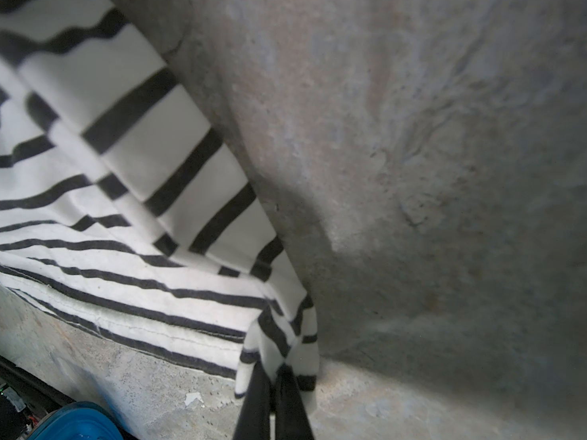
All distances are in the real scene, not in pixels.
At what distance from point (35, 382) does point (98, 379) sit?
0.193m

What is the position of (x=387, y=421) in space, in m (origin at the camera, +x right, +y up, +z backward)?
(0.034, -0.069, -0.101)

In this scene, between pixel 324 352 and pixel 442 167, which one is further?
pixel 324 352

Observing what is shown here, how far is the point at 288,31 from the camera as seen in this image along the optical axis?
6.8cm

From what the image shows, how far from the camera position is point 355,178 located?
2.94 inches

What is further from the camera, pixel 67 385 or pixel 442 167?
pixel 67 385

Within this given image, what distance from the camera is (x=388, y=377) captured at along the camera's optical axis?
9.4 centimetres

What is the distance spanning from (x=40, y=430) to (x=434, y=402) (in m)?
0.278

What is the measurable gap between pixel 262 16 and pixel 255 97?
0.71 inches

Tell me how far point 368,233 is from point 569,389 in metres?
0.061

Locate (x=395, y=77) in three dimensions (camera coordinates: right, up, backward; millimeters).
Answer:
(23, 30, -64)

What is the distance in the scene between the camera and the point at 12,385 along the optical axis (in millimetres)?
318

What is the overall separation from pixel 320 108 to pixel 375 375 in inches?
3.33

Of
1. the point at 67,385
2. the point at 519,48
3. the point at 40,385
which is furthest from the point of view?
the point at 40,385

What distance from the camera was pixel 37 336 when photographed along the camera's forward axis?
9.42 inches

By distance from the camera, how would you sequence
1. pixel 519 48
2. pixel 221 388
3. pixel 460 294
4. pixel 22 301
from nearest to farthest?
pixel 519 48 < pixel 460 294 < pixel 221 388 < pixel 22 301

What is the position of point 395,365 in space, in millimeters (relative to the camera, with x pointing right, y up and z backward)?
(33, -45, -91)

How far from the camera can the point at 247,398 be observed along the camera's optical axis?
0.071 metres

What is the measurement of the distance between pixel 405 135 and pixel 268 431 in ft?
0.244

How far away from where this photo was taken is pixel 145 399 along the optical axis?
0.601 feet

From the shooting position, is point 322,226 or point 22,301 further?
point 22,301

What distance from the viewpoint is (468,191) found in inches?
2.61

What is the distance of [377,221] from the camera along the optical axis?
0.077m
